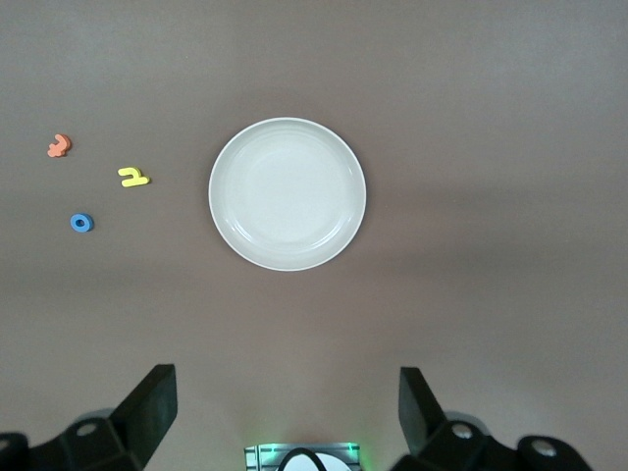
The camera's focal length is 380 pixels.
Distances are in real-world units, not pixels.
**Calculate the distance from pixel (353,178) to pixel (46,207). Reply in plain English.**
My estimate is 16.0 in.

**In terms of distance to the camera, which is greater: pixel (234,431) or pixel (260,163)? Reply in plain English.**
Probably pixel (234,431).

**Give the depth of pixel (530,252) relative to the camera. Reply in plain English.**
The depth is 21.3 in.

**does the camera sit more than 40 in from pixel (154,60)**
No.

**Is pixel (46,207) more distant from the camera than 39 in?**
No.

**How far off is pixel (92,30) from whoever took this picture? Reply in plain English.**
Estimated at 17.1 in.

